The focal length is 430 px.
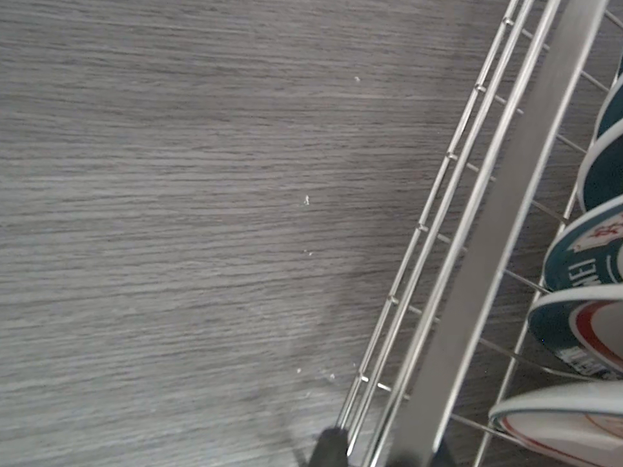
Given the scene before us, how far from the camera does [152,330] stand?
18.2 centimetres

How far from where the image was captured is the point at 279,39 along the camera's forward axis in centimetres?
18.4

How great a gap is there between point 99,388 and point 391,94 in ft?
0.534

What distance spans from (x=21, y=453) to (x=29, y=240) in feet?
0.234

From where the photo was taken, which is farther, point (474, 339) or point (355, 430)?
point (355, 430)

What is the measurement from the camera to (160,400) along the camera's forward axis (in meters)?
0.184

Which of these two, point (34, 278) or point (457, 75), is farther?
point (457, 75)

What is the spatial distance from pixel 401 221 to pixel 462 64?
7.8cm

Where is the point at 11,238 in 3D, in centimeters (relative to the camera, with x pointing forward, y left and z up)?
(17.3, 10.4, -0.1)

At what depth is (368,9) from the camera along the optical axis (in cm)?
18.9

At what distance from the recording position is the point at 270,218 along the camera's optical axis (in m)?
0.187

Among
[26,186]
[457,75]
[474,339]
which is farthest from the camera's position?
[457,75]

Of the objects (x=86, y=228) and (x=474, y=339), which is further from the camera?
(x=86, y=228)

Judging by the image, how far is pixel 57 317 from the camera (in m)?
0.177

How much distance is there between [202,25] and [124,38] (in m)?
0.029

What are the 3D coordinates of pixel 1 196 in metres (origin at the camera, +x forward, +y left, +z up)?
(0.172, 0.107, 0.013)

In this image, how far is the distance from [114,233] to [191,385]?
0.208ft

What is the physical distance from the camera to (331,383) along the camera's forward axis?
0.195 m

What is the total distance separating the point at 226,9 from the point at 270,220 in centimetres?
8.3

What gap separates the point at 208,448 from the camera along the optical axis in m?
0.188

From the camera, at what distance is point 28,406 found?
6.96 inches

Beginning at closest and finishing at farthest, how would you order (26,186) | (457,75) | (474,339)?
(474,339) < (26,186) < (457,75)

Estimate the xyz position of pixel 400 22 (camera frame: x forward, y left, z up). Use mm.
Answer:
(192, -42, 91)
